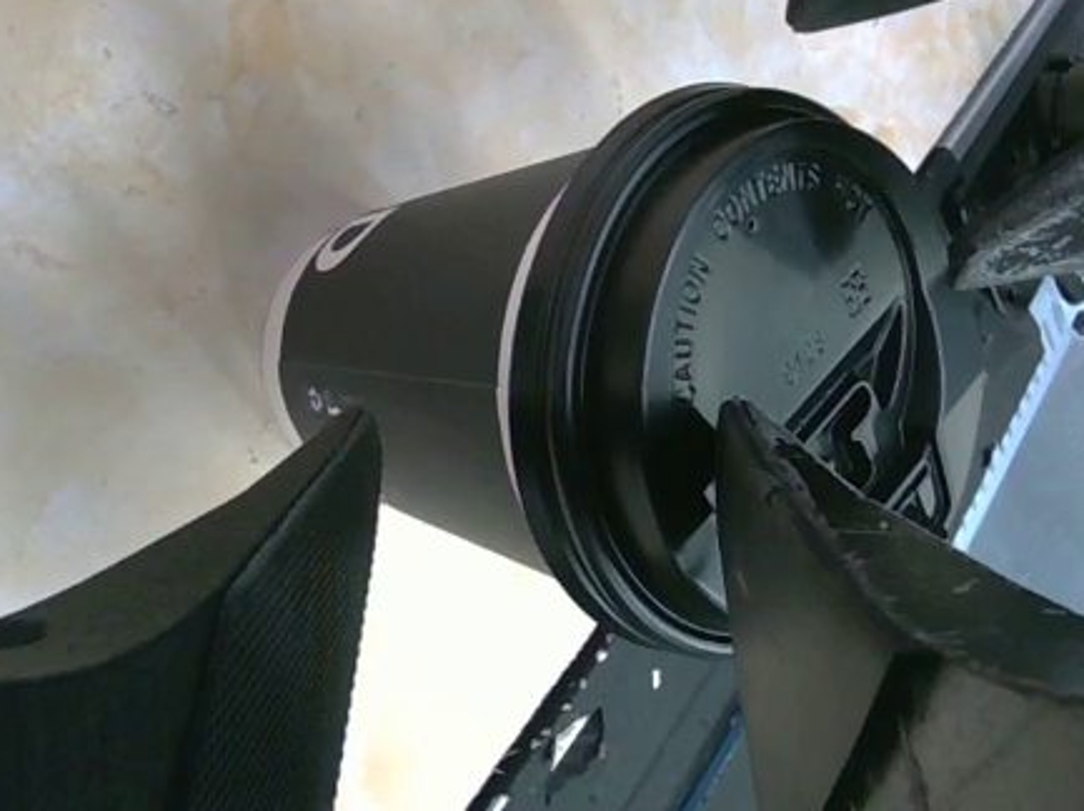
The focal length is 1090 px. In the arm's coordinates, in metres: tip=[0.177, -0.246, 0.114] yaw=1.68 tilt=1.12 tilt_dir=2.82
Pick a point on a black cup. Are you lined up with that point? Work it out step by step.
Black cup: pixel (679, 271)
Going straight down, the gripper lands at: (545, 430)
Gap right in the image ≈ 0.011 m
Gap up in the image ≈ 0.022 m
Image right, in the arm's axes = (cos(yaw), sin(yaw)) = (cos(1.68), sin(1.68)) = (-0.109, 0.994)
Image up, in the arm's axes = (-sin(yaw), cos(yaw)) = (-0.994, -0.109)
Move = gap right · image right + gap up · image up = 0.011 · (-0.109, 0.994) + 0.022 · (-0.994, -0.109) = (-0.023, 0.009) m
Target = tip + move = (0.177, -0.246) + (-0.023, 0.009) = (0.154, -0.237) m
Length of the move = √((-0.023)² + 0.009²) = 0.025 m
Lined up (within 0.02 m)? 0.025 ≥ 0.02, so no
